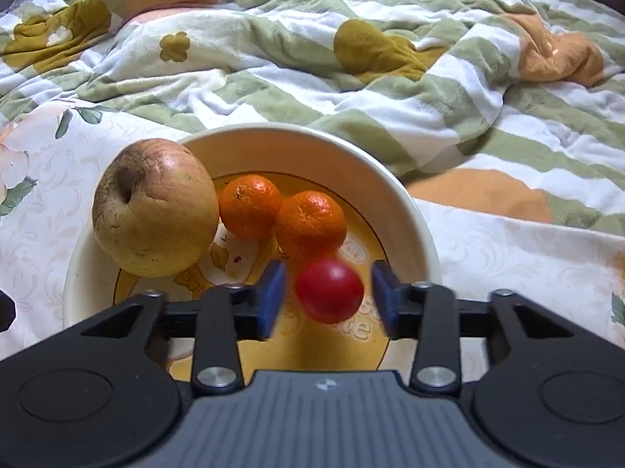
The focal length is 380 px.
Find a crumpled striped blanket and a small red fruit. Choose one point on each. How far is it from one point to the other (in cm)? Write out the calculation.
Crumpled striped blanket: at (370, 48), depth ~ 54.8 cm
Small red fruit: at (329, 289), depth ~ 14.5 cm
Offset in the image plane ~ 25.6 cm
Depth offset = 54.8 - 14.5 = 40.3 cm
Total distance = sqrt(offset in the image plane**2 + depth offset**2) = sqrt(25.6**2 + 40.3**2) = 47.7 cm
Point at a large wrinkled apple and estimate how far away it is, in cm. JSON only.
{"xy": [155, 208], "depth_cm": 15.7}
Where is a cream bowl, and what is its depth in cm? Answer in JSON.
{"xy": [320, 143], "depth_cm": 21.4}
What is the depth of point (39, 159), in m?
0.269
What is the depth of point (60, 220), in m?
0.231
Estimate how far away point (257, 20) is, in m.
0.610
